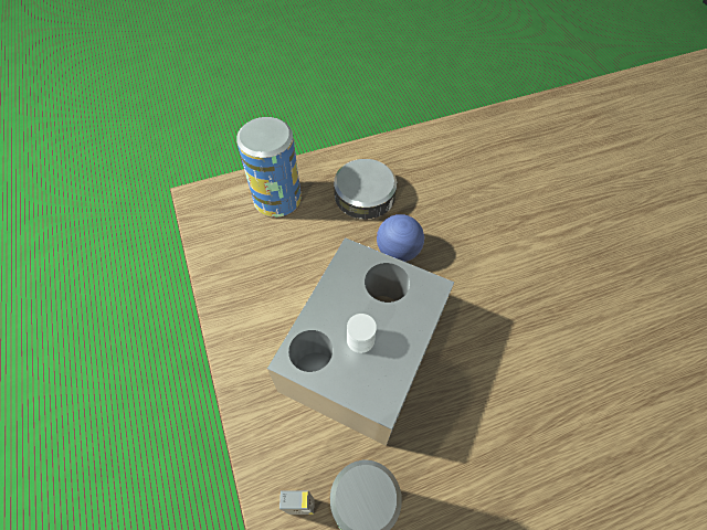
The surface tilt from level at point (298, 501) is 1 deg.
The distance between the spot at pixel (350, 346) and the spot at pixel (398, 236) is 6.4in.
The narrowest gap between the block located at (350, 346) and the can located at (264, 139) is 4.6in.
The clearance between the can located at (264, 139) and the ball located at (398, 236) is 4.8in.
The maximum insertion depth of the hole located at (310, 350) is 2.5in.
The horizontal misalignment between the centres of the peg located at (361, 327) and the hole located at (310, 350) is 2.0in.
